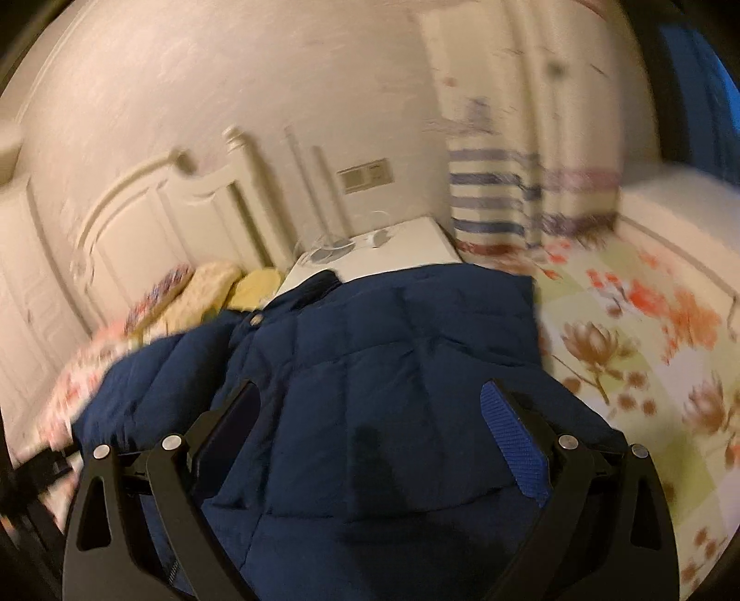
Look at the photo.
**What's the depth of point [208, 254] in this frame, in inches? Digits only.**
40.9

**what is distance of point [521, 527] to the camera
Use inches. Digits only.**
3.3

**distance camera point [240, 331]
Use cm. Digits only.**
31.4

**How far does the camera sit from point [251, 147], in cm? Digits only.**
85.4

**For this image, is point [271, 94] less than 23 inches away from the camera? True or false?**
False

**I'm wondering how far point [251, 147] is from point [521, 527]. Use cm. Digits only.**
113.9

